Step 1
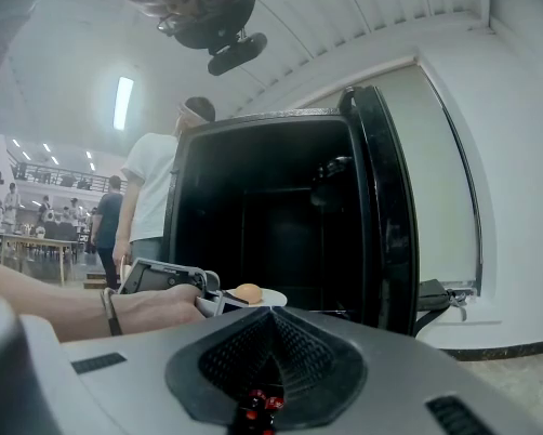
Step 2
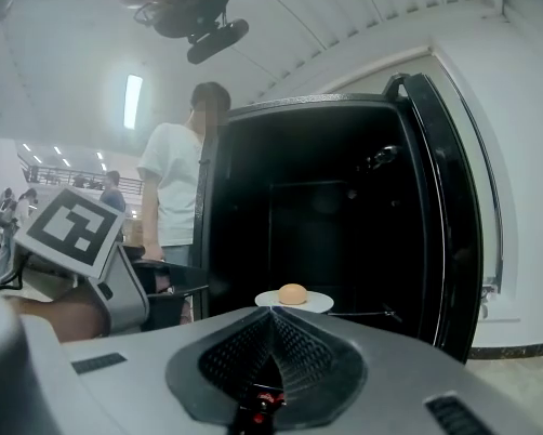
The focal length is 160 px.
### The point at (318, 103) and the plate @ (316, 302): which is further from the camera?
the plate @ (316, 302)

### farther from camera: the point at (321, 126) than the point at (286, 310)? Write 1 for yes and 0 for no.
1

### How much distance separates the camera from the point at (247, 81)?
180.9 centimetres

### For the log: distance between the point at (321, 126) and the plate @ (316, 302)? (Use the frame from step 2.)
31.5 centimetres

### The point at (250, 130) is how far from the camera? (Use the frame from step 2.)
28.0 centimetres

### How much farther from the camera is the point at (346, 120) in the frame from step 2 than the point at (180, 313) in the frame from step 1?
12.2 centimetres

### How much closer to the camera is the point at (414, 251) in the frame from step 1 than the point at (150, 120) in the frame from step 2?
206.3 centimetres

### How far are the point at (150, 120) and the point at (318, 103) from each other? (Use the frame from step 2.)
326.3 centimetres

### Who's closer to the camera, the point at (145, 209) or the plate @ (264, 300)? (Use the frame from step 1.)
the plate @ (264, 300)

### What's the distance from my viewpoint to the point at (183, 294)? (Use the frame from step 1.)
14.0 centimetres

